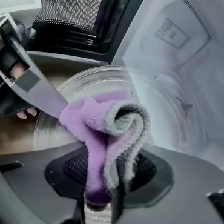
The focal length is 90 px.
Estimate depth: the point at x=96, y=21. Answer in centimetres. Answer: About 11.9 centimetres
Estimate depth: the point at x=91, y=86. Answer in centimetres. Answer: About 14.9 centimetres
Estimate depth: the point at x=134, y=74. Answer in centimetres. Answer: About 16.7 centimetres
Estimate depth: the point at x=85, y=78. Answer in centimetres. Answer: About 14.6 centimetres
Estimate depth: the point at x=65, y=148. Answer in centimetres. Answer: About 8.2 centimetres
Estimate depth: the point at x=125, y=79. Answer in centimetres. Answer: About 16.1 centimetres
